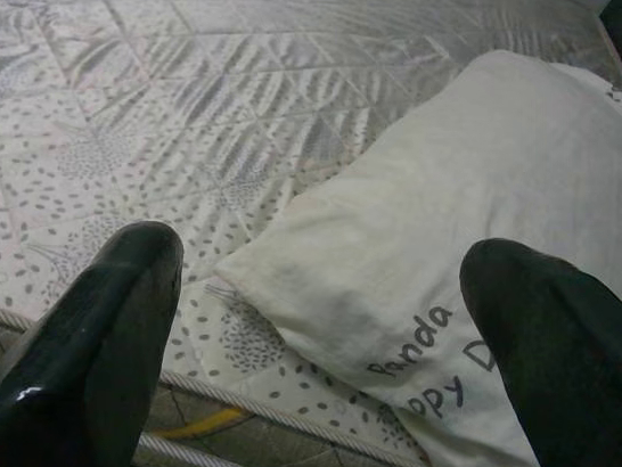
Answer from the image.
more remote of the point at (x=403, y=301) and the point at (x=130, y=214) = the point at (x=130, y=214)
the point at (x=310, y=134) observed depth = 628 mm
extra camera distance the point at (x=353, y=51) compared to the point at (x=376, y=354) = 436 mm
